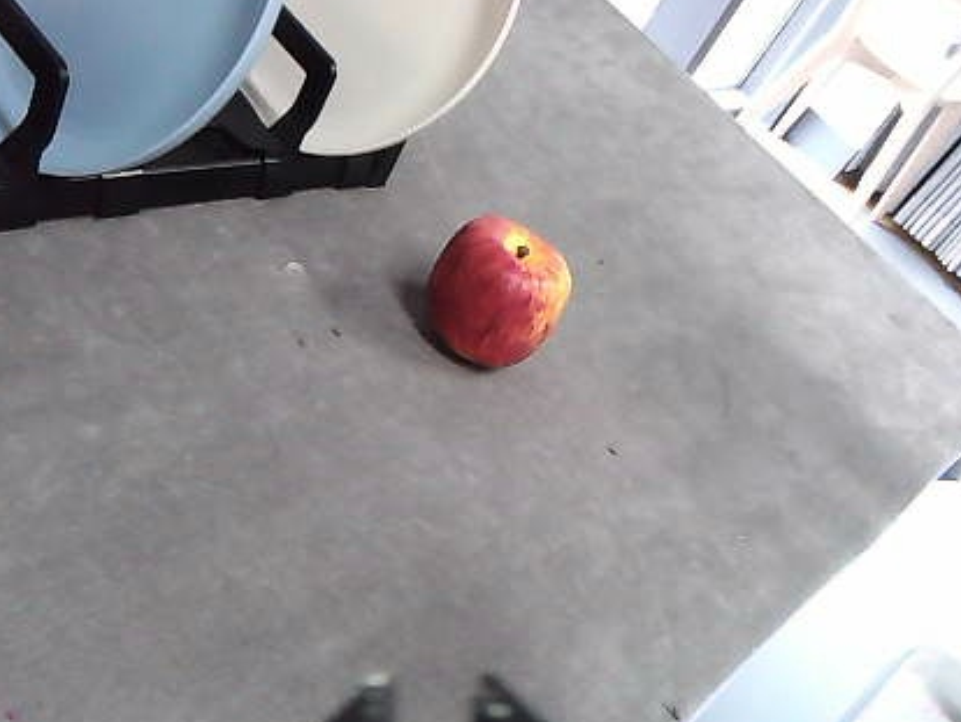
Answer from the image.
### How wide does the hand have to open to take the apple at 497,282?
Looks like 70 millimeters.

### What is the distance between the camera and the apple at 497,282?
About 530 millimeters from the camera.

